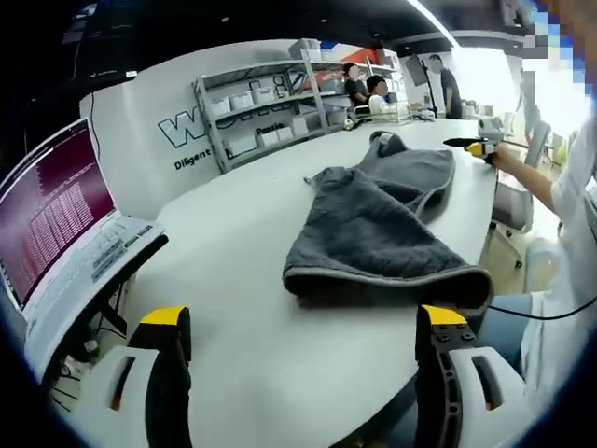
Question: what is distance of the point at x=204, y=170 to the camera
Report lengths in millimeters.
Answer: 2477mm.

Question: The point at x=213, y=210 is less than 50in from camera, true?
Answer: Yes.

